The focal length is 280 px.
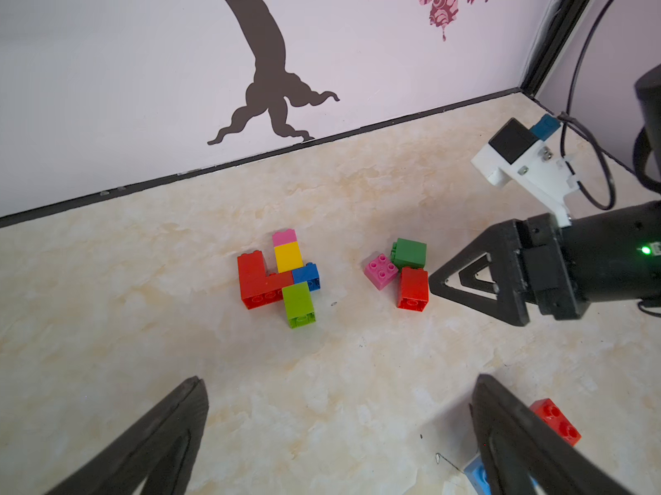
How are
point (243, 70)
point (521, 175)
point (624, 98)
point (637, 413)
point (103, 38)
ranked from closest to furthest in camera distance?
1. point (521, 175)
2. point (637, 413)
3. point (103, 38)
4. point (243, 70)
5. point (624, 98)

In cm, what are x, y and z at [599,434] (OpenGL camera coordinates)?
(27.3, -17.8, -28.3)

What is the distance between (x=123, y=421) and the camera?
0.298m

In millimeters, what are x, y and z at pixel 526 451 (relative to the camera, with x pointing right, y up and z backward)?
(49, -48, -71)

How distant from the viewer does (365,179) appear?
47.2 cm

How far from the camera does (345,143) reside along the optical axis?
523 millimetres

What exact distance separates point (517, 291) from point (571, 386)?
8.58 inches

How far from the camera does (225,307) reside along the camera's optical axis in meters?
0.359

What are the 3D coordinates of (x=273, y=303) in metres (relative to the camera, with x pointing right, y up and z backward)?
(-0.072, -0.066, -0.360)

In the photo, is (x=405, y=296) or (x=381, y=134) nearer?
(x=405, y=296)

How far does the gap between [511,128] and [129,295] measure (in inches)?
18.08

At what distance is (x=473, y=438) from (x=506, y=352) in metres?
0.099

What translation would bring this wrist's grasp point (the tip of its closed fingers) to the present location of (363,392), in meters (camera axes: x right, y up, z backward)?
(0.035, -0.100, -0.210)

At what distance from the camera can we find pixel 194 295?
0.367 meters

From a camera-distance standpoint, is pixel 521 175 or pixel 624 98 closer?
pixel 521 175

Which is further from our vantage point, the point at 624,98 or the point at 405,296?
the point at 624,98

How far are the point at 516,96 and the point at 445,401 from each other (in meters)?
0.626

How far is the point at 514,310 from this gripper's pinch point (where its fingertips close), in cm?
15.3

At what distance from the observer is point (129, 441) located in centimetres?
6.8

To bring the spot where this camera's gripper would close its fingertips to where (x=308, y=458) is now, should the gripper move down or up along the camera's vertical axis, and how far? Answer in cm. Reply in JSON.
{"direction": "down", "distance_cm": 14.6}

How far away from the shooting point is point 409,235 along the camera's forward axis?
0.412 meters

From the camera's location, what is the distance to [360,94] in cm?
53.6

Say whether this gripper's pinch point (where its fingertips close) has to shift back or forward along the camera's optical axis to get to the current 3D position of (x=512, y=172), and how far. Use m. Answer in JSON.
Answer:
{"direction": "forward", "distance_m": 0.119}

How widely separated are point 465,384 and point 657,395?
20.5 centimetres

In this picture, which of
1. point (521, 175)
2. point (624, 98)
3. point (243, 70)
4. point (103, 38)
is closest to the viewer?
point (521, 175)

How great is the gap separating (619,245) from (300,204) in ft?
1.195

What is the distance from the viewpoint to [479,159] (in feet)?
0.764
